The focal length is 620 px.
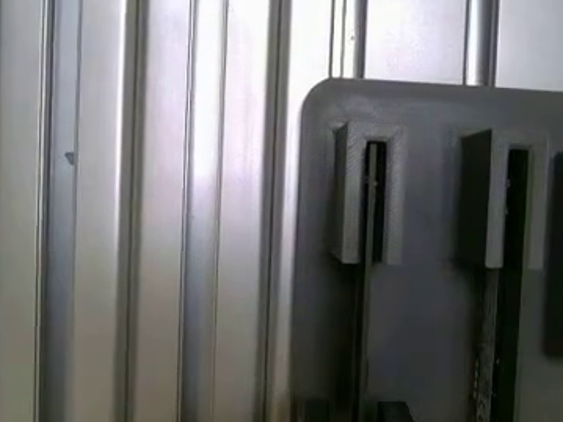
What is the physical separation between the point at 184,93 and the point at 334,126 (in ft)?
0.145

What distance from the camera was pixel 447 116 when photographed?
0.174 metres

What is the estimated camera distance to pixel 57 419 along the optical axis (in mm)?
179

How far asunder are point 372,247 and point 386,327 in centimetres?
3.1

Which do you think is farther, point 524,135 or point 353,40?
point 353,40

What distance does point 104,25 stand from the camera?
7.00 inches

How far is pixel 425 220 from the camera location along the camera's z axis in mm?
173

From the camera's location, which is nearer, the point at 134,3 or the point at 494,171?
the point at 494,171

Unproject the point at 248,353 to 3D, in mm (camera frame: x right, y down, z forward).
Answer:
(-9, 42, 180)

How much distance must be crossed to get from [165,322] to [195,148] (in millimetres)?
51

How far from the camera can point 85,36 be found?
0.178 m

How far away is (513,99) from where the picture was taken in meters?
0.176

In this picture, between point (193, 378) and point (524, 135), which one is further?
point (193, 378)

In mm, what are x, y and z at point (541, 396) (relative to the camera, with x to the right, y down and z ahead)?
(76, 54, 175)

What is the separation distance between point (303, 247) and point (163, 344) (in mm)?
49

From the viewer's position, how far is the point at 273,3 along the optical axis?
180mm

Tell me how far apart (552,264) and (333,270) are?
63 mm

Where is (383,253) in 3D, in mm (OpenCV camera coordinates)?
(25, 11, 151)

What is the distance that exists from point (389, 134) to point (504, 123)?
0.046m

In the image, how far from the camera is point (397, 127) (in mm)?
150

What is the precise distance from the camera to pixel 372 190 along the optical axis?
0.151 meters
